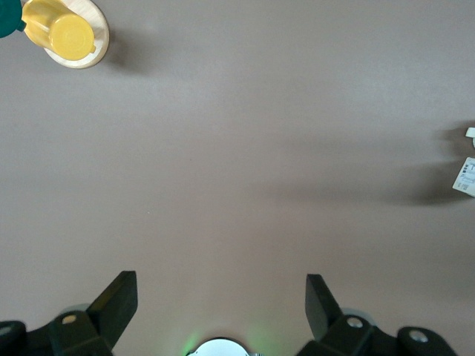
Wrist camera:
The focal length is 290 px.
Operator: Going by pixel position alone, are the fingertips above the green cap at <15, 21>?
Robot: No.
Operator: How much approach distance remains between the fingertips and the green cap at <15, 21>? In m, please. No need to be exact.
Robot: The green cap at <15, 21> is 0.21 meters ahead.
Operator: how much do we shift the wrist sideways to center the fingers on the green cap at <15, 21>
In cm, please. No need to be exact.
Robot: 27 centimeters to the left to line up with the green cap at <15, 21>.
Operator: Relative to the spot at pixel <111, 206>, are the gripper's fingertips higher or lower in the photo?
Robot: In the photo, the gripper's fingertips appear lower than the spot at pixel <111, 206>.
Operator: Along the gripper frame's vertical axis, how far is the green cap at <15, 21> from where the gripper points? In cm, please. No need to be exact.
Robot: The up/down offset of the green cap at <15, 21> from the tool axis, in gripper coordinates, is 24 centimeters up.
